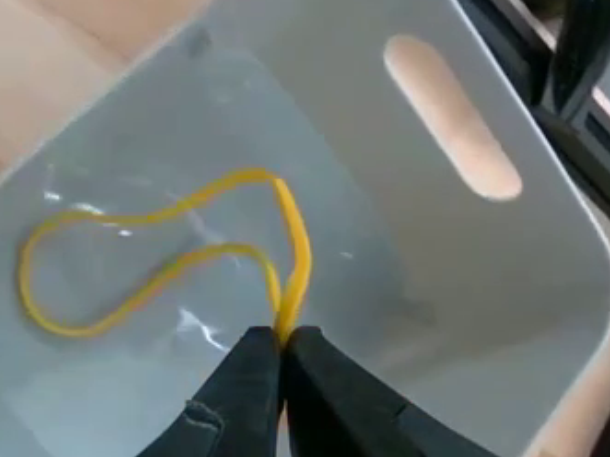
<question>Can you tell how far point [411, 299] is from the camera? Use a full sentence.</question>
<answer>Seen from the camera, point [411, 299] lies at a depth of 22.0 cm.</answer>
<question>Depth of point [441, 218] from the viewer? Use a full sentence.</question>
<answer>Along the camera's viewing axis, point [441, 218] is 20.1 cm out.</answer>
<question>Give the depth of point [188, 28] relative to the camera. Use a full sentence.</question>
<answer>The distance from the camera to point [188, 28] is 14.6 cm.</answer>
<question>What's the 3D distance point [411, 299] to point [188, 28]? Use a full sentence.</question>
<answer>From point [411, 299] to point [188, 28] it is 12.4 cm.</answer>
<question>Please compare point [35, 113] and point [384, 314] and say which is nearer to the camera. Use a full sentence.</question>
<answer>When point [35, 113] and point [384, 314] are compared by distance to the camera, the closer is point [35, 113].</answer>
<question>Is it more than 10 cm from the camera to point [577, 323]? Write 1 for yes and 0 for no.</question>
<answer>1</answer>
